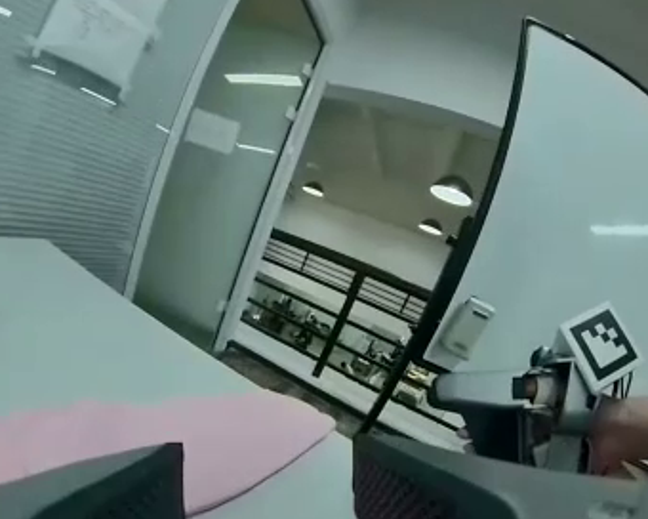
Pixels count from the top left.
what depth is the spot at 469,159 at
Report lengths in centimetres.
Roughly 286.0 centimetres from the viewpoint.
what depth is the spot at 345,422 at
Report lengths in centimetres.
Roughly 178.2 centimetres from the viewpoint.
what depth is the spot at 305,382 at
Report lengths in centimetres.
Roughly 193.9 centimetres from the viewpoint.
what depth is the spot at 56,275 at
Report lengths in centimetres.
Roughly 41.4 centimetres from the viewpoint.
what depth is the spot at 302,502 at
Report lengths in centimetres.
Roughly 21.8 centimetres from the viewpoint.
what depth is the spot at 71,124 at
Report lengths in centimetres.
Roughly 60.8 centimetres from the viewpoint.
